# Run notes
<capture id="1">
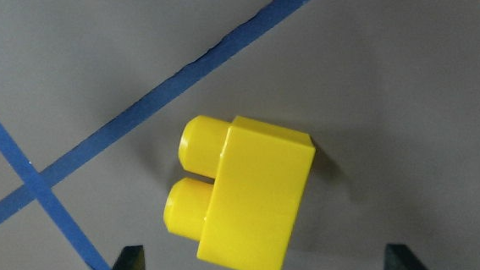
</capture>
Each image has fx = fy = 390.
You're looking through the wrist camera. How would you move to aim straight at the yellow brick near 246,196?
Left by 0.3 inches; up by 0.8 inches.

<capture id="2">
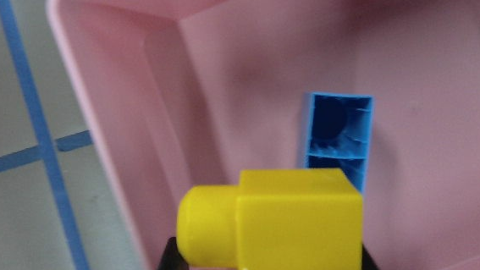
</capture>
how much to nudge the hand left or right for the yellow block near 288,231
Right by 0.2 inches.

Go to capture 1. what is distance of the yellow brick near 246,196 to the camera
6.6 inches.

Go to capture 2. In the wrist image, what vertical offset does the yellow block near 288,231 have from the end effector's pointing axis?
Up by 0.8 inches.

